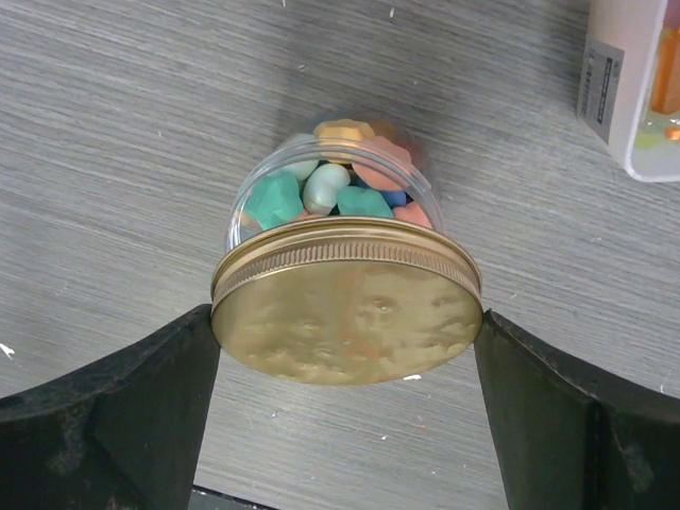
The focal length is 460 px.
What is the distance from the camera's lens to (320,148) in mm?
170

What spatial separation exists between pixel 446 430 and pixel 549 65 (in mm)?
227

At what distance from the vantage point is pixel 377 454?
323 millimetres

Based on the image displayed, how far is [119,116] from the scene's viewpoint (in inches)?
8.67

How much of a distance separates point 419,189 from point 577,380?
0.351 feet

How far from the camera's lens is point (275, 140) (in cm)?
21.4

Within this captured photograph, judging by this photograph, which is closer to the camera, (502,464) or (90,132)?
(502,464)

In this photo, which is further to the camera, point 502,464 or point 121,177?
point 121,177

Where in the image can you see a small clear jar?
[333,191]

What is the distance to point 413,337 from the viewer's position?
13.7 centimetres

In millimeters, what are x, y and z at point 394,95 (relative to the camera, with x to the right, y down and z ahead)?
(23, -68, 195)

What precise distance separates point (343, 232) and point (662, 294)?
19.3 cm

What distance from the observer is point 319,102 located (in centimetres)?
20.2

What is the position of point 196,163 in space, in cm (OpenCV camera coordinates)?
(-7.0, -4.5, 22.7)

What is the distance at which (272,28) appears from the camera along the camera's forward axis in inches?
7.44

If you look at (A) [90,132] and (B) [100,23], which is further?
(A) [90,132]

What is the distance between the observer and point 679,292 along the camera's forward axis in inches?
8.71
